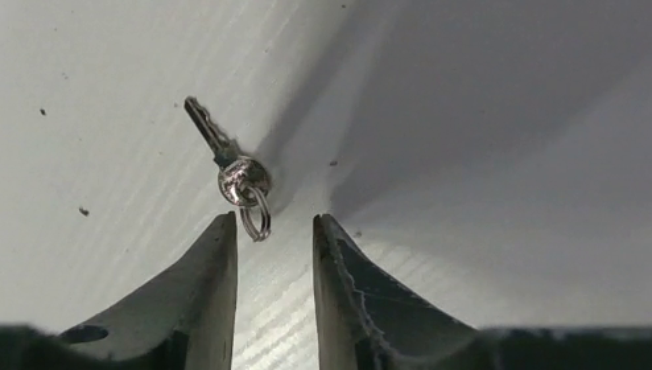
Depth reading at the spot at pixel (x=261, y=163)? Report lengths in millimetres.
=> Around 155 mm.
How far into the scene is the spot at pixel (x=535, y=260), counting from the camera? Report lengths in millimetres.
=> 140 mm.
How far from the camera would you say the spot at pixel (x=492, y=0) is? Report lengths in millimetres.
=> About 118 mm.
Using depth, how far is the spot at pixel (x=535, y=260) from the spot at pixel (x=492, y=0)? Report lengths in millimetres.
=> That's roughly 61 mm.
